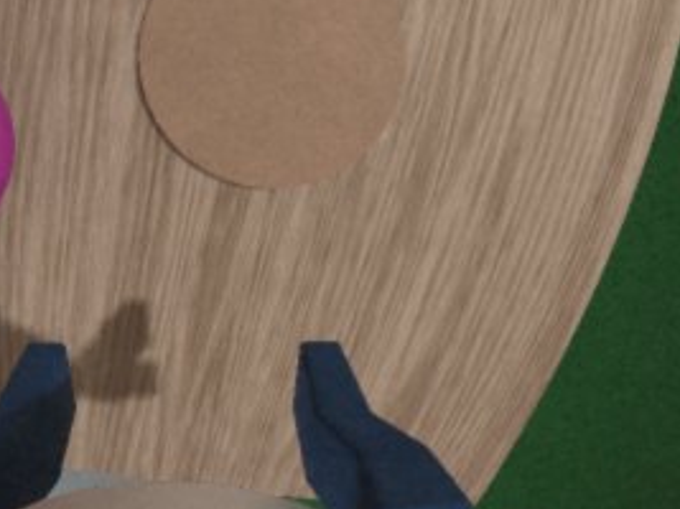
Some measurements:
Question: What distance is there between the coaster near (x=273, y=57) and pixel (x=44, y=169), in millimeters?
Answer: Around 90 millimeters

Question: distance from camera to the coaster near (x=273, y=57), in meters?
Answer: Around 0.19 meters

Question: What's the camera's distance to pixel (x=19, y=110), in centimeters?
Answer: Around 18 centimeters

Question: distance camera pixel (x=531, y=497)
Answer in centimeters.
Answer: Around 182 centimeters

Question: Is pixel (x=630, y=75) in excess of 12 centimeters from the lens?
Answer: Yep

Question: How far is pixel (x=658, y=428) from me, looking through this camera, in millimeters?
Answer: Around 1860 millimeters

